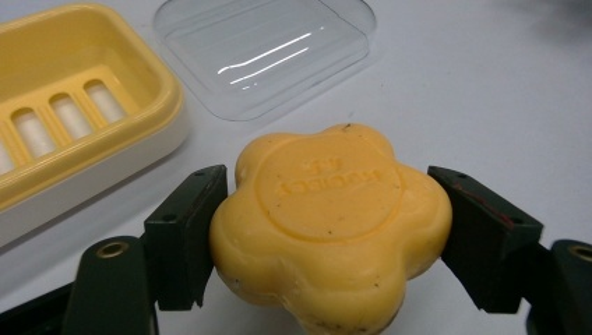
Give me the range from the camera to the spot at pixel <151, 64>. 13.9 cm
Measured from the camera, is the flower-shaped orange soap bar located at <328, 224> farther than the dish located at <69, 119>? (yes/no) no
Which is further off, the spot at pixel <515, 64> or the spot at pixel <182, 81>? the spot at pixel <515, 64>
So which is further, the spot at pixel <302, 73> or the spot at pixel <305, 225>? the spot at pixel <302, 73>
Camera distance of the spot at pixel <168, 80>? 13.5 cm
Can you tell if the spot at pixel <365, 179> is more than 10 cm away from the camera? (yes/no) no
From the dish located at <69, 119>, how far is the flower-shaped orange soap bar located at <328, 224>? 15.7 cm
